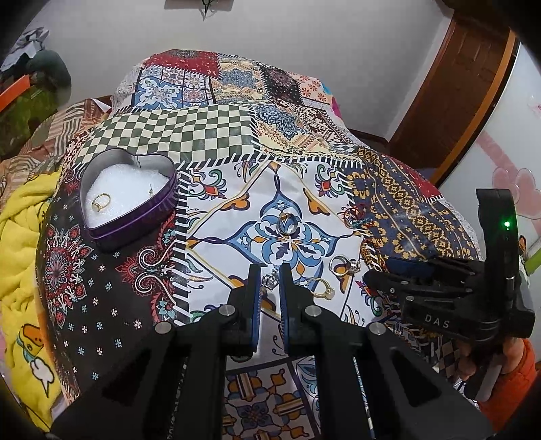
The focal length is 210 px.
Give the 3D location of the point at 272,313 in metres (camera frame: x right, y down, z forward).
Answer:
(0.000, 0.071, 0.144)

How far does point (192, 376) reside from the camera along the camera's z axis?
4.3cm

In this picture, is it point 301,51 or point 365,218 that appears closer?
point 365,218

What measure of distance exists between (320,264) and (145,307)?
150mm

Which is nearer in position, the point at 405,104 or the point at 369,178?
the point at 369,178

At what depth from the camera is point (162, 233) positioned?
16.1 cm

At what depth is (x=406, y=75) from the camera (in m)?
1.340

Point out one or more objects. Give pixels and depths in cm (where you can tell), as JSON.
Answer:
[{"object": "small silver crown ring", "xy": [270, 280]}, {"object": "purple heart tin", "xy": [132, 220], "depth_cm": 13.3}, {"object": "yellow blanket", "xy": [20, 257]}, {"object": "gold ring", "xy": [101, 201]}, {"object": "wooden door", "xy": [453, 88]}, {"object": "stone ring", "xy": [343, 264]}]

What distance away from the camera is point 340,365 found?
0.162 ft

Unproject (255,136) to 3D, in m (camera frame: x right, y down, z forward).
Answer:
(-0.019, -0.097, 0.237)

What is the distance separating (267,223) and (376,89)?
201.4 centimetres

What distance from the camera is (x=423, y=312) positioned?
0.106 metres

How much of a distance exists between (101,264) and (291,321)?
151 mm

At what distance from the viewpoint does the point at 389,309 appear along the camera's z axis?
0.173 metres

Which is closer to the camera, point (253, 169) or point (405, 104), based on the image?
point (253, 169)

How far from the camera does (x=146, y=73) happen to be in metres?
0.367

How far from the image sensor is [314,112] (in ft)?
2.022

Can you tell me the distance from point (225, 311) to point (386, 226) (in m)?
0.248
